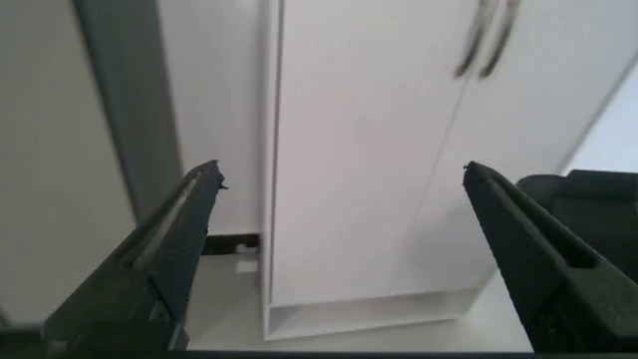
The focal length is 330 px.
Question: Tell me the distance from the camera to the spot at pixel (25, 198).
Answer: approximately 13.0 inches

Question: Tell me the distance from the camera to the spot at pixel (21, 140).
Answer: approximately 11.5 inches

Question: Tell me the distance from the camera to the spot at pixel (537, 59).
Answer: approximately 13.5 inches

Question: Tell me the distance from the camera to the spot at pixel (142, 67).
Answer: approximately 15.2 inches

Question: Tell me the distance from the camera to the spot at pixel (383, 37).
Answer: approximately 11.7 inches

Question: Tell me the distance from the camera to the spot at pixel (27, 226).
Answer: approximately 13.9 inches

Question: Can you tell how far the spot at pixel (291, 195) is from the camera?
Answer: approximately 15.7 inches

